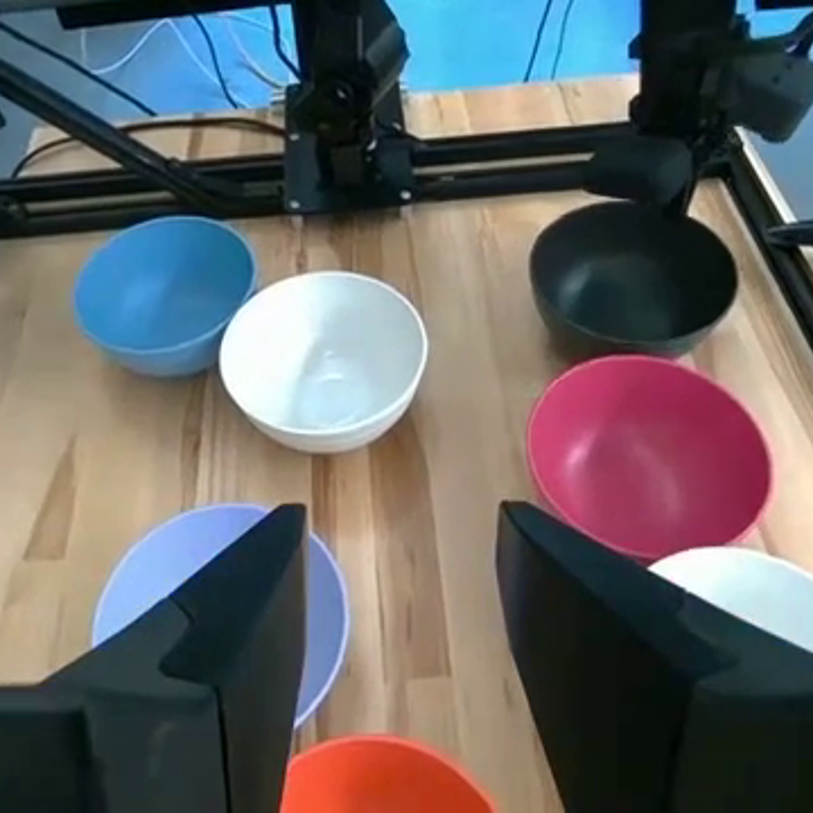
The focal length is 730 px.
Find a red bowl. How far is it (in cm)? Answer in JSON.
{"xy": [651, 466], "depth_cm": 52.6}
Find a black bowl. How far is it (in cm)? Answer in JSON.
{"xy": [631, 267], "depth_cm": 60.5}
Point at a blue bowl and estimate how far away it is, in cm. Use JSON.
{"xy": [170, 278], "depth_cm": 64.1}
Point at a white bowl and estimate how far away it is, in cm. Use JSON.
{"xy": [741, 579], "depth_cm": 43.0}
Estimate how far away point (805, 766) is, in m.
0.04
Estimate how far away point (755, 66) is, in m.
0.47
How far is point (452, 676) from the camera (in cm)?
46.3
